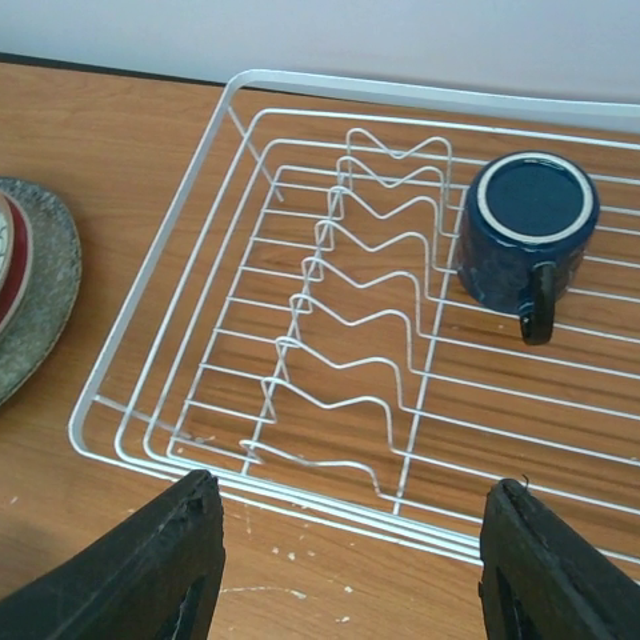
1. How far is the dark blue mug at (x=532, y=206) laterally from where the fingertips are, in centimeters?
right by 11.1 centimeters
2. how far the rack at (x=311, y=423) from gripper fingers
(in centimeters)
30.7 centimeters
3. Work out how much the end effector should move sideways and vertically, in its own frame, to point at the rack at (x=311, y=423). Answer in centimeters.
left by 3.4 centimeters, down by 18.2 centimeters
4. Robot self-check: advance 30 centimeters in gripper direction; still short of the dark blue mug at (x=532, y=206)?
nope
